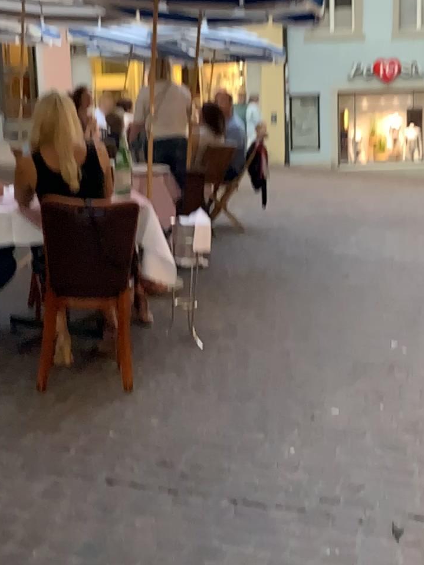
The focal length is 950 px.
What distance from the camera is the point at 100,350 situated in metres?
4.51

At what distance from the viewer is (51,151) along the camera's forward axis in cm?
412

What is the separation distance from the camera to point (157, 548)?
2.74m

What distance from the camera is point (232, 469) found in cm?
327

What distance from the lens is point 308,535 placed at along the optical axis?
283 centimetres

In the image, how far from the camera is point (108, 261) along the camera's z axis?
411cm

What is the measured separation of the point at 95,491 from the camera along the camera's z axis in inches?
121
